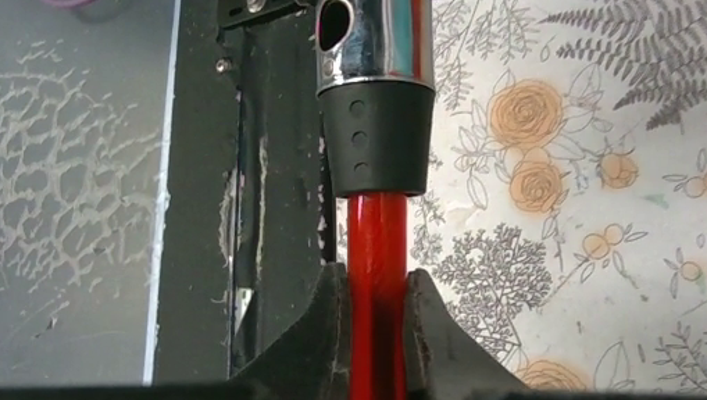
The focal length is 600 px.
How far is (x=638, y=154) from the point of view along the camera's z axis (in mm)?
283

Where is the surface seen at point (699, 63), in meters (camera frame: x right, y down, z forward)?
(0.168, -0.066, 0.282)

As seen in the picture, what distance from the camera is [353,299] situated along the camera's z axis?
120 millimetres

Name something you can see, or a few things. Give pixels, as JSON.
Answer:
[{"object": "red cable", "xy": [378, 242]}]

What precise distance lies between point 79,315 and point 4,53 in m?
0.28

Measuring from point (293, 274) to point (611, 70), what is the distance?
0.21m

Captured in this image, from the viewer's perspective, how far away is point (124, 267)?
412mm

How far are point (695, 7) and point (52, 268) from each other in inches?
17.41

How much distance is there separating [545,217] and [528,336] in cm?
5.9

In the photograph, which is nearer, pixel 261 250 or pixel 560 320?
pixel 560 320

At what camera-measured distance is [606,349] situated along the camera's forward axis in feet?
0.87

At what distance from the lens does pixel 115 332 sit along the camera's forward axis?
0.40 metres

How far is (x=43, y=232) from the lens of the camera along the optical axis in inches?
18.12

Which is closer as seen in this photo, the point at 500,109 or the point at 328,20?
the point at 328,20

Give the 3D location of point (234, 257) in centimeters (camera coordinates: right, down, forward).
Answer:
(-7.2, 3.5, 37.2)

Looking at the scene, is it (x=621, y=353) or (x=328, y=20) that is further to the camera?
(x=621, y=353)

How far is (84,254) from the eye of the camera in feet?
1.42

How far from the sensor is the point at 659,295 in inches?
10.29
